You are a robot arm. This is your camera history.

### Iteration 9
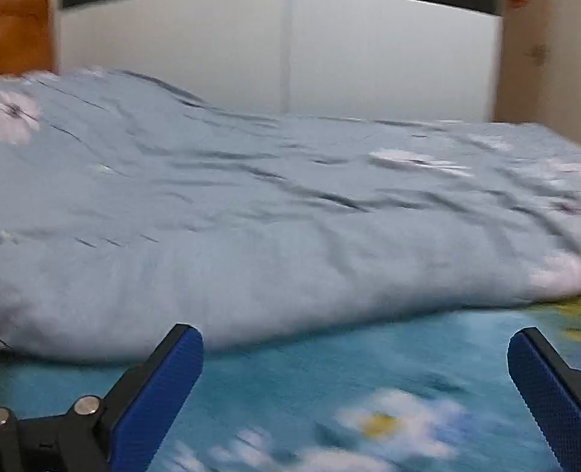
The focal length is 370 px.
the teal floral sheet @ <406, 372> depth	0.31 m
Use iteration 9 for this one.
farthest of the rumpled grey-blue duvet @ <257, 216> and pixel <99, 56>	pixel <99, 56>

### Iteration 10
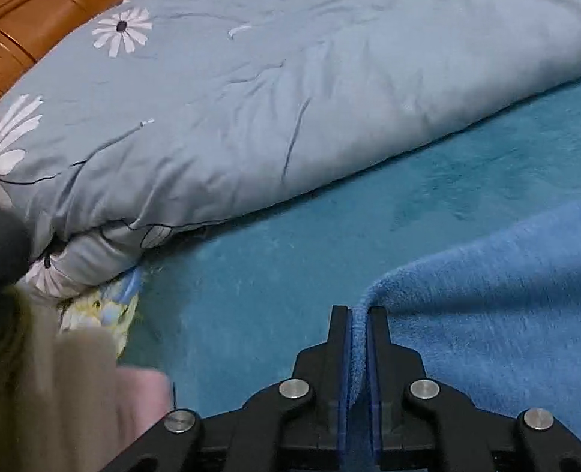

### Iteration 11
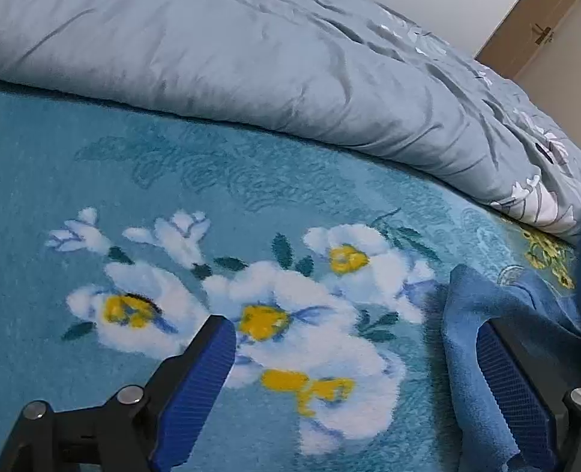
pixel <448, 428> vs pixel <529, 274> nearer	pixel <448, 428>
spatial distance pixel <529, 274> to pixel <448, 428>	0.18 m

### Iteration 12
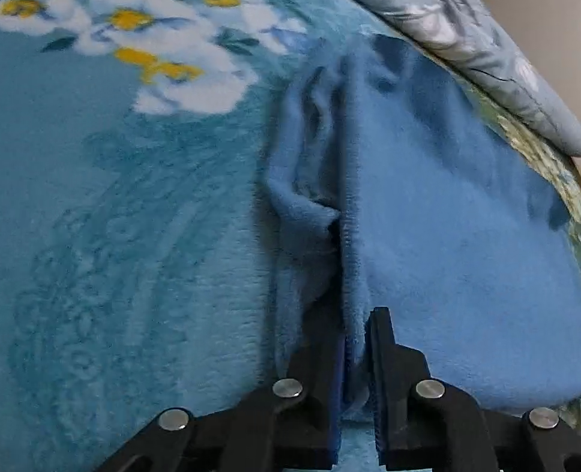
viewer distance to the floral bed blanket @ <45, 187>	0.11 m
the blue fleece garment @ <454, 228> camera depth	0.20 m
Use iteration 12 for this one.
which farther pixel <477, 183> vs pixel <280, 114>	pixel <477, 183>

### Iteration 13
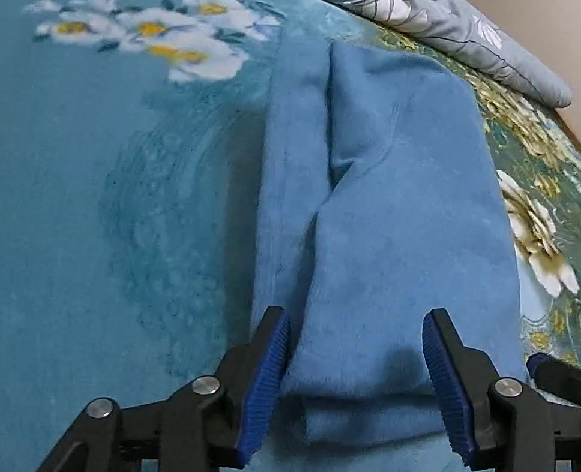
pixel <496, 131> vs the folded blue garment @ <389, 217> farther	pixel <496, 131>
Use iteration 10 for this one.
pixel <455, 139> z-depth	0.23 m
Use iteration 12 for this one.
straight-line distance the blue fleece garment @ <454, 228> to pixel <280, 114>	0.12 m
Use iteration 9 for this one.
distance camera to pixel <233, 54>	1.40 m
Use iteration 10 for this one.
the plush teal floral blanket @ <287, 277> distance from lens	0.25 m
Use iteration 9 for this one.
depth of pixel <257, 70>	1.44 m
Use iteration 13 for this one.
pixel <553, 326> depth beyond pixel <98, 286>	0.12 m
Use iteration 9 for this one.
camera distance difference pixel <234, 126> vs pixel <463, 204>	0.58 m
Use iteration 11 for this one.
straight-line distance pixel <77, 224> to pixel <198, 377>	0.12 m
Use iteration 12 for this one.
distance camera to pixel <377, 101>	0.20 m
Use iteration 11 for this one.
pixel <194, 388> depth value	0.09 m
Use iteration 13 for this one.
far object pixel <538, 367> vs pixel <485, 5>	pixel <485, 5>
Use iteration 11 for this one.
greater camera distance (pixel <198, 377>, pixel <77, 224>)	pixel <77, 224>
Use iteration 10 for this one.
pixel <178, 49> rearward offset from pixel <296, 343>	0.36 m
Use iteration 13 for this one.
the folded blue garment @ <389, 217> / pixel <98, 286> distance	0.13 m
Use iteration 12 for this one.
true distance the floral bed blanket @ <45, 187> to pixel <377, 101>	0.18 m
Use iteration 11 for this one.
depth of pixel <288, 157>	0.28 m
